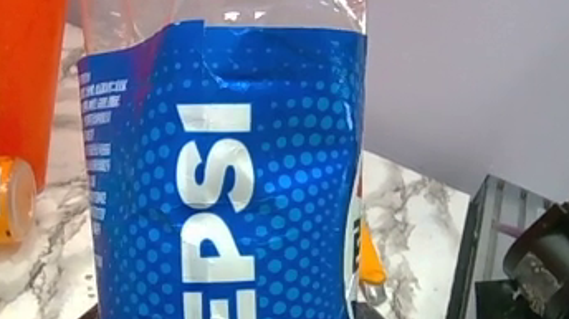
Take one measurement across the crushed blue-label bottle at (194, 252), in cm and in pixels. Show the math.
Physical size ≈ 4.7 cm
Opposite edges: (97, 249), (357, 258)
Apparent size = √((357 - 97)² + (258 - 249)²) = 260 px
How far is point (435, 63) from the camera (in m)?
0.729
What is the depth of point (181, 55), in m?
0.103
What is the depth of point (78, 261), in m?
0.506
